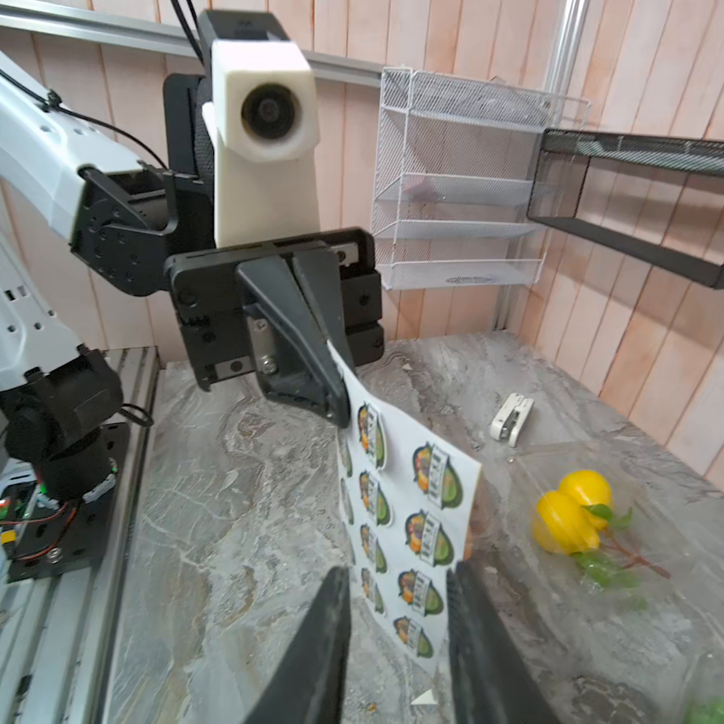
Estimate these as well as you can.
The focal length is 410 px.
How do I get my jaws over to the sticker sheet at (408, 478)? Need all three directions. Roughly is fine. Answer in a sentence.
Move 1 mm to the right, 3 mm up and 31 mm forward.
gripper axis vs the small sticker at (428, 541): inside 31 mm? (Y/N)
Y
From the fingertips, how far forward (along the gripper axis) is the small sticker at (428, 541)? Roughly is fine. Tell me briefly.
Estimated 23 mm.
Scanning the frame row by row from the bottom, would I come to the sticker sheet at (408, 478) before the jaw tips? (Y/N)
N.
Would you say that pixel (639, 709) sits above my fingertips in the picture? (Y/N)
N.
